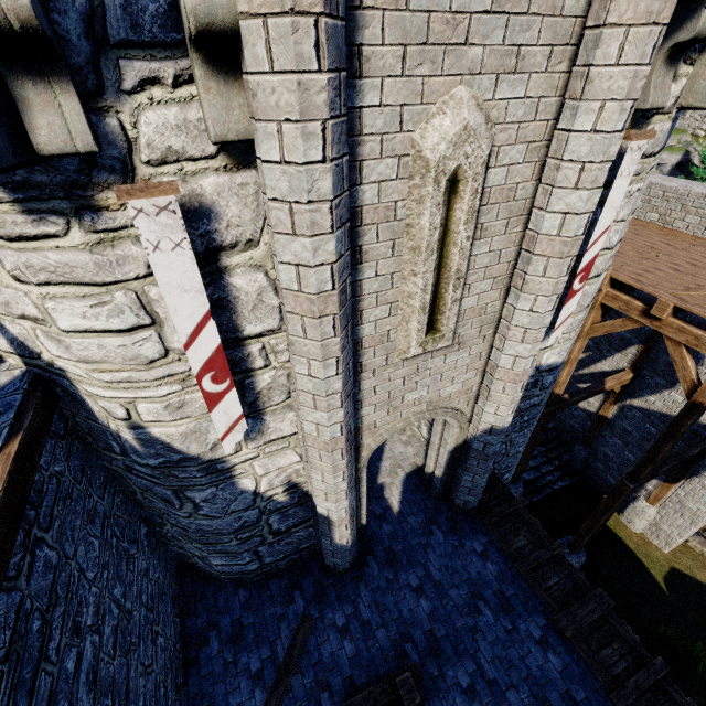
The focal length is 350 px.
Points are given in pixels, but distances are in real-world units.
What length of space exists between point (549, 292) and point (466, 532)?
542 cm

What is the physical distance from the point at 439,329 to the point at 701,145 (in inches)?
1582

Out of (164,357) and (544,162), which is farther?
(544,162)

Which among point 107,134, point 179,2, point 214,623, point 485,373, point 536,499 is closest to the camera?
point 179,2

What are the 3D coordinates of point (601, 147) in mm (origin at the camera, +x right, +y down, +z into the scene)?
(2344, -1939, 3326)

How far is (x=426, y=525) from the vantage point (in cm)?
748

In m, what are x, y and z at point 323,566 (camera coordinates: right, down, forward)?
(-0.57, 4.17, 6.89)

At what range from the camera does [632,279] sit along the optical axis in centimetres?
743

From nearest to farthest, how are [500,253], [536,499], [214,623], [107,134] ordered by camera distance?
[107,134] < [500,253] < [214,623] < [536,499]

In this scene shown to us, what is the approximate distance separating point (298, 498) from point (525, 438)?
5378mm

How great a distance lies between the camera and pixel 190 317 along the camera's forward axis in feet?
9.77

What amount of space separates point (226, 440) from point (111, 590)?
2447mm

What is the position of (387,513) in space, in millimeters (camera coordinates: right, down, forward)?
(758, 3499, 7695)

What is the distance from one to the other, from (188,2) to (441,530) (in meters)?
8.32

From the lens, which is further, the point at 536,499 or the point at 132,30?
the point at 536,499

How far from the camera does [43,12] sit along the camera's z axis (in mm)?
1852

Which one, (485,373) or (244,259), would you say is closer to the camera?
(244,259)

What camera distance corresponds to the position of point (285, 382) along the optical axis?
13.7 feet

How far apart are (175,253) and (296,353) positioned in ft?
4.47

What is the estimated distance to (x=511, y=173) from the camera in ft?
12.2

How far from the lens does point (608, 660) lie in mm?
5727

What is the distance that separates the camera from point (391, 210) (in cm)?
341

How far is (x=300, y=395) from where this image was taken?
3.86 m
